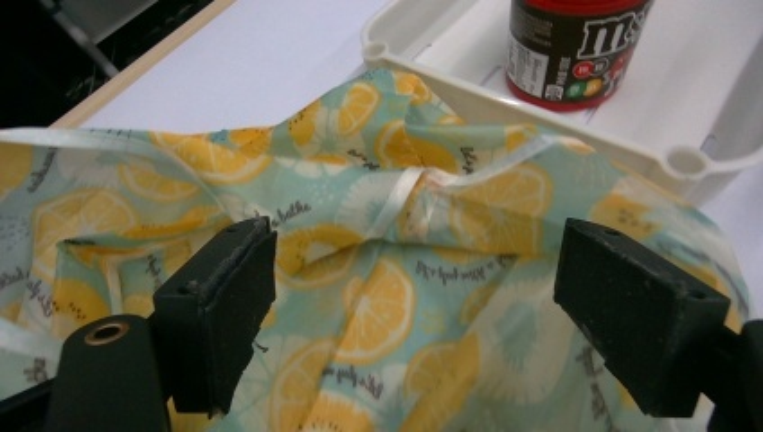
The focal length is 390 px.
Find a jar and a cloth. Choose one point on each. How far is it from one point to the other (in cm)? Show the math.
Jar: pixel (576, 49), depth ≈ 18.5 cm
Cloth: pixel (396, 297), depth ≈ 17.9 cm
Gap across the image ≈ 14.5 cm
Depth gap = 18.5 - 17.9 = 0.6 cm
Total distance = √(gap across the image² + depth gap²) = √(14.5² + 0.6²) = 14.5 cm
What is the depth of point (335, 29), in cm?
31.3
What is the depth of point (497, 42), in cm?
26.3
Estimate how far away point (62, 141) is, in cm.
14.6
